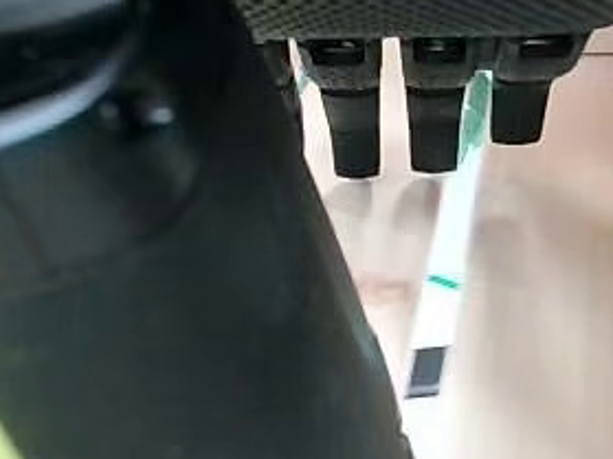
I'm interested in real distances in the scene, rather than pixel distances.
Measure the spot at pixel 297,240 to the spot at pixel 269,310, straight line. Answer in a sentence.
In the real scene, the spot at pixel 297,240 and the spot at pixel 269,310 are separated by 8 millimetres, point to point.
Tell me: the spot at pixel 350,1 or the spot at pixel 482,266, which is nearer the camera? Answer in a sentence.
Comparing the spot at pixel 350,1 and the spot at pixel 482,266, the smaller distance from the camera belongs to the spot at pixel 350,1.
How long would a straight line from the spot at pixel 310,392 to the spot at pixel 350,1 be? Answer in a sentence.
The direct distance between the spot at pixel 310,392 and the spot at pixel 350,1 works out to 46 millimetres.
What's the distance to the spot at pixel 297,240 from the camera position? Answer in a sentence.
From where the picture was taken, the spot at pixel 297,240 is about 71 millimetres away.
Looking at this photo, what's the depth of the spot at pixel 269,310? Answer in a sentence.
The spot at pixel 269,310 has a depth from the camera of 71 millimetres.
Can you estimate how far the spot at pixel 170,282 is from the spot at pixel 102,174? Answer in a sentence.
The estimated distance from the spot at pixel 170,282 to the spot at pixel 102,174 is 13 millimetres.
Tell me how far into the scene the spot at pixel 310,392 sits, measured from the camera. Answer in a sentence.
In camera coordinates, the spot at pixel 310,392 has a depth of 77 millimetres.
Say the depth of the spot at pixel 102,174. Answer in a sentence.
The distance from the camera to the spot at pixel 102,174 comes out to 59 millimetres.
